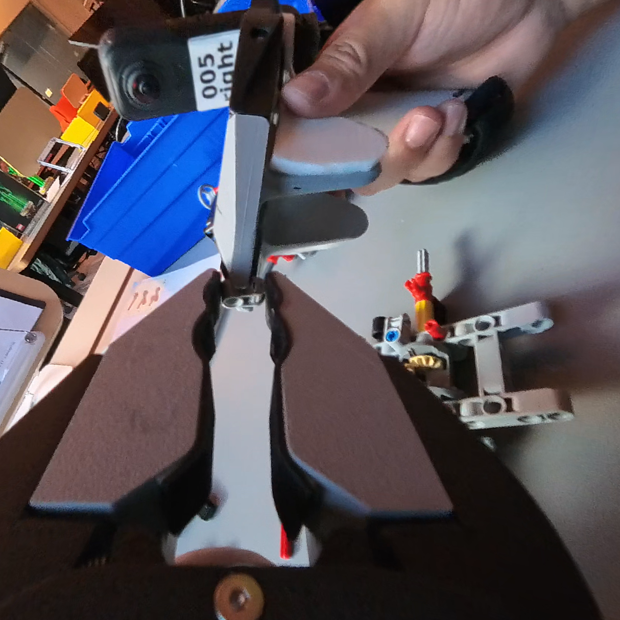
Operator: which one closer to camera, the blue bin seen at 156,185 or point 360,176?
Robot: point 360,176
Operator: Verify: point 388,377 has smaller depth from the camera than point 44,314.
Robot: yes
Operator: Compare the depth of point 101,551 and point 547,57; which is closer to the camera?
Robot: point 101,551
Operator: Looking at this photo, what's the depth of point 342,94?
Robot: about 16.9 centimetres
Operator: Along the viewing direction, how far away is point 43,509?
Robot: about 5.7 centimetres
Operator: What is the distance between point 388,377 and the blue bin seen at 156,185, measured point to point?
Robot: about 33.7 centimetres
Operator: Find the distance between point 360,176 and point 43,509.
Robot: about 14.2 centimetres
